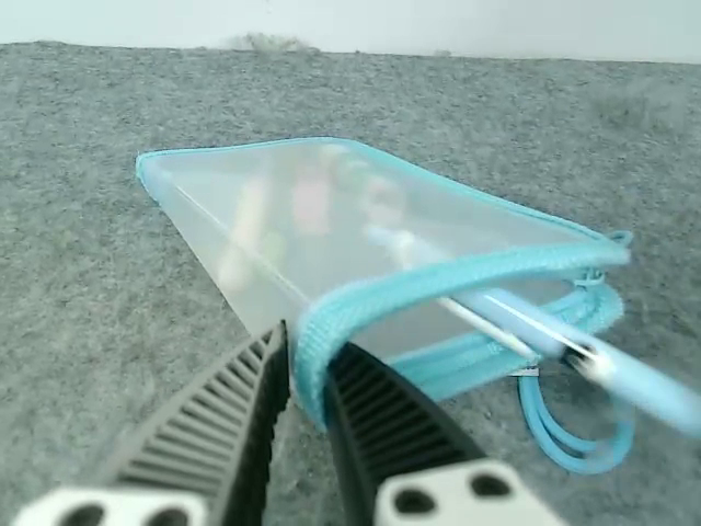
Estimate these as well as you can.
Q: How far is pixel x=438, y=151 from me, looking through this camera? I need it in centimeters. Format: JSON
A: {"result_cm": 33.0}
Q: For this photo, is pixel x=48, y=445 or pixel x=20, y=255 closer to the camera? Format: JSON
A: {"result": "pixel x=48, y=445"}
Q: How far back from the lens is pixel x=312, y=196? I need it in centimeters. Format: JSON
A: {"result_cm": 26.0}
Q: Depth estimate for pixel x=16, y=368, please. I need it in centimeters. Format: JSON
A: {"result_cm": 20.0}
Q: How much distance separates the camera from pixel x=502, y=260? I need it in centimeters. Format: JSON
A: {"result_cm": 13.4}
